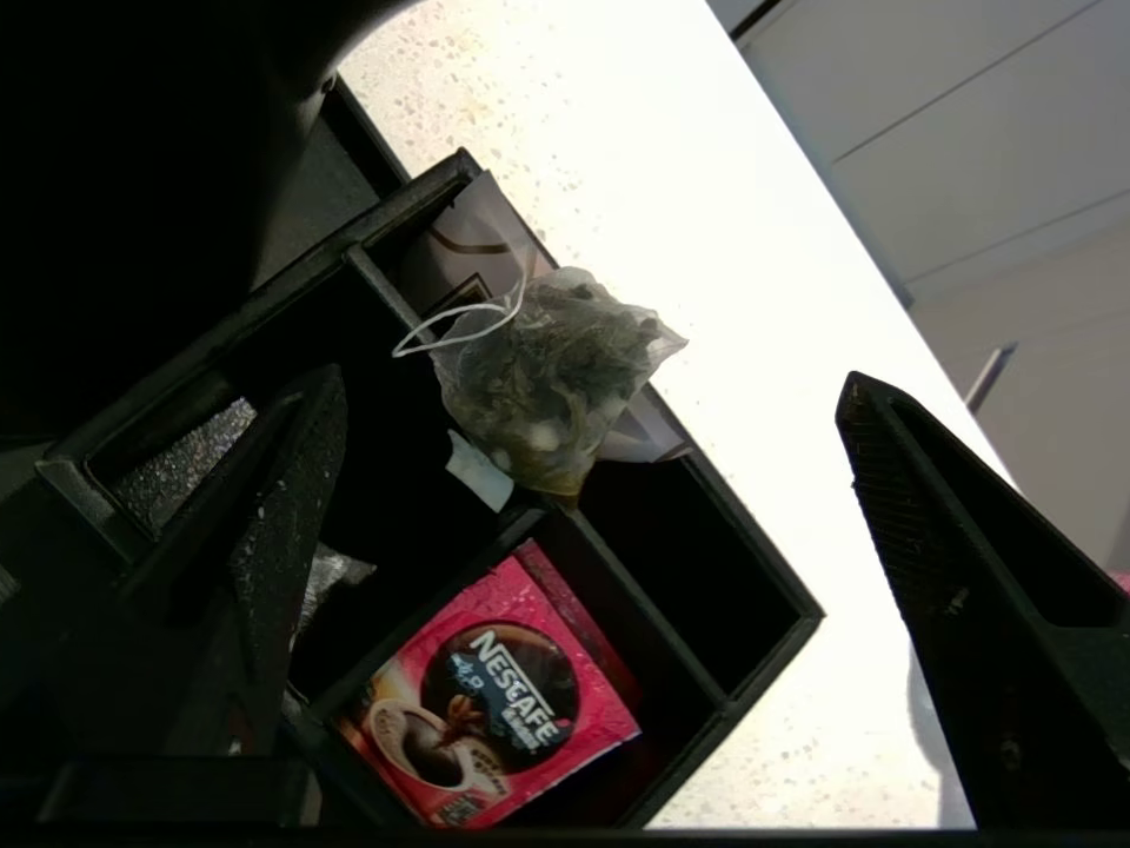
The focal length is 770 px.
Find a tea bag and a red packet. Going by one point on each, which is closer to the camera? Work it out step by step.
Tea bag: pixel (553, 377), depth: about 17.2 cm
Red packet: pixel (496, 717), depth: about 22.0 cm
Compare the depths: 17.2 < 22.0
Closer: tea bag
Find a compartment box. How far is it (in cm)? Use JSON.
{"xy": [531, 567], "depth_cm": 22.3}
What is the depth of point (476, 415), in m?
0.176
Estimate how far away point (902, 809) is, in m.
0.351
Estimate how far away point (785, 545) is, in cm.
35.0
